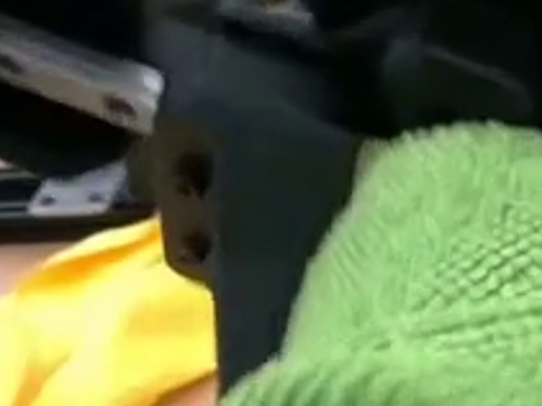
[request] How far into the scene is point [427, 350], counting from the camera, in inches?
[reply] 2.8
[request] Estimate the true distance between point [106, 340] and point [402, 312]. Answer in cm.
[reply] 35.6
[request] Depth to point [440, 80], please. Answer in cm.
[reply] 12.6
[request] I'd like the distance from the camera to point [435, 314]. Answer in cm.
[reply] 7.7
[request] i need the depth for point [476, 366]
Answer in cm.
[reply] 6.9
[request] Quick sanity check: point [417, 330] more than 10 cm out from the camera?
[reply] No.
